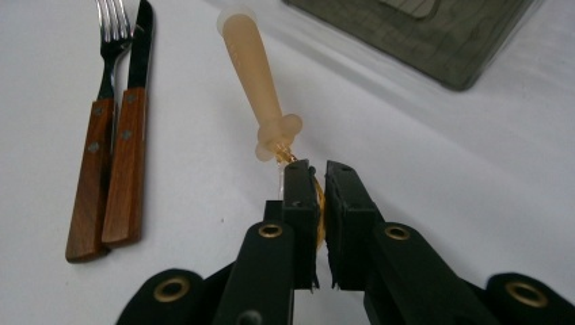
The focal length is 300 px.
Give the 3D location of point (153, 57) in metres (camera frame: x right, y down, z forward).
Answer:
(-0.094, -0.074, 0.206)

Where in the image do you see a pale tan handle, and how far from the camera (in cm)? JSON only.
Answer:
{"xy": [251, 72], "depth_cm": 14.6}

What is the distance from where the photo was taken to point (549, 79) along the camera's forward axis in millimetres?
165

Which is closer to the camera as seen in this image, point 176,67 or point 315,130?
point 315,130

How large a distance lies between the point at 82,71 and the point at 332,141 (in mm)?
184

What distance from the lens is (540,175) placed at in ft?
0.456

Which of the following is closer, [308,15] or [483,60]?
[483,60]

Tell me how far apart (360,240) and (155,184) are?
124mm

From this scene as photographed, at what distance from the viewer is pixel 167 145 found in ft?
0.557

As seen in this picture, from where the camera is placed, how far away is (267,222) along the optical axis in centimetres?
7.2

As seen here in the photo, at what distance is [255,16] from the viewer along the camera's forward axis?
0.697ft

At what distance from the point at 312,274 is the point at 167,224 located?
3.85 inches

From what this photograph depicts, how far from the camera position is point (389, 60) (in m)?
0.183

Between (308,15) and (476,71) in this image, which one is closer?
(476,71)

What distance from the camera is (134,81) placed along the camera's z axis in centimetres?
18.9

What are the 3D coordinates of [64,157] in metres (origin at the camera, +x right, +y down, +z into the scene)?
(-0.132, -0.003, 0.173)

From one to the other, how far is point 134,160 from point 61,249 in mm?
56

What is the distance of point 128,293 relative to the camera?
0.437ft
